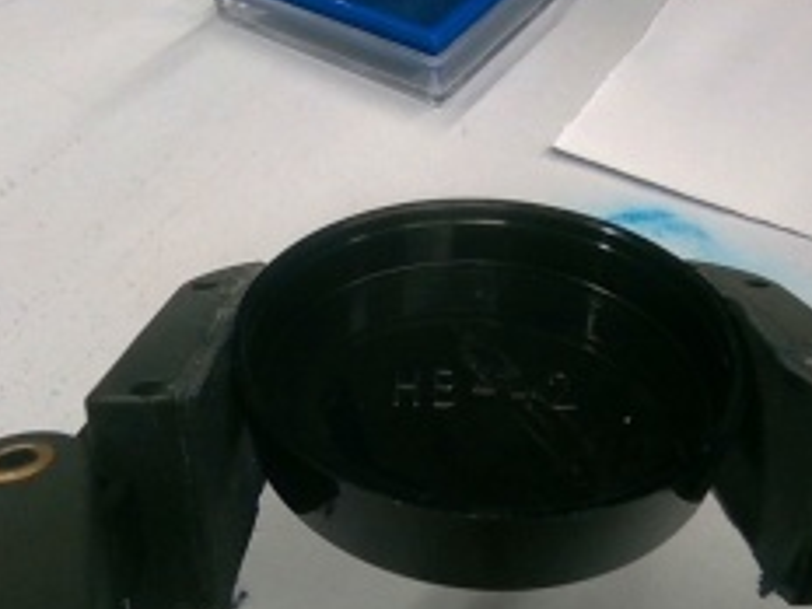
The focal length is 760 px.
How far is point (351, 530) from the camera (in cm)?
7.9
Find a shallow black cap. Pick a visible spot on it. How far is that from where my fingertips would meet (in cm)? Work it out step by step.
Where the fingertips would meet: pixel (467, 338), depth ≈ 10.8 cm
Shallow black cap: pixel (488, 348), depth ≈ 10.4 cm
Forward = object depth − fingertip depth = 10.4 − 10.8 = -0.4 cm
Right of the fingertips ≈ 0.3 cm
Down from the fingertips ≈ 0.1 cm
Straight-line distance = √(forward² + right² + down²) = √((-0.4)² + 0.3² + 0.1²) = 0.5 cm
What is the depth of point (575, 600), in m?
0.130
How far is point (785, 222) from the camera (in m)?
0.171
